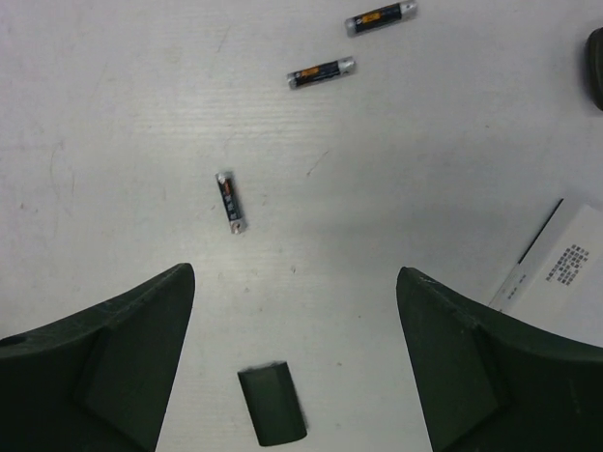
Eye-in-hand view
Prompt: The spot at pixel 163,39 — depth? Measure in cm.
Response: ~24.5 cm

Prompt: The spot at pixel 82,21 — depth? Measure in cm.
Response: ~24.6 cm

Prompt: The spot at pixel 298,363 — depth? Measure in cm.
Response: ~28.8 cm

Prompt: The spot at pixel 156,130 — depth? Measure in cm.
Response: ~25.8 cm

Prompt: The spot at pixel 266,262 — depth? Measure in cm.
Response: ~27.2 cm

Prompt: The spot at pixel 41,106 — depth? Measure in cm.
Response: ~26.0 cm

